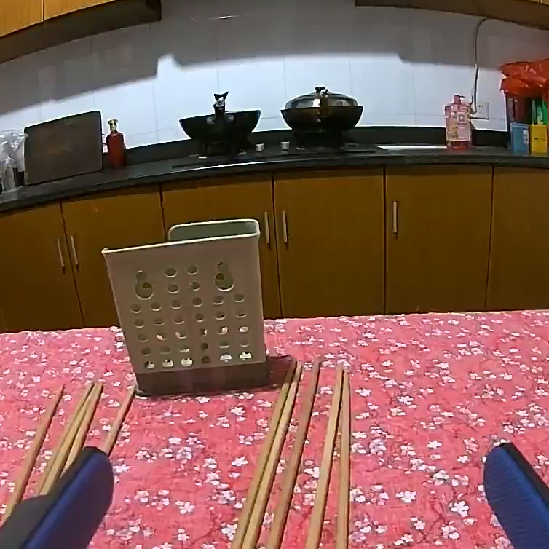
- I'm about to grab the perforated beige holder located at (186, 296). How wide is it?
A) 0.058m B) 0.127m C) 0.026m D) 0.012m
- B
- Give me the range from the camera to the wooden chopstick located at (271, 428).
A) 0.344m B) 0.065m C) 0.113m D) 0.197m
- A
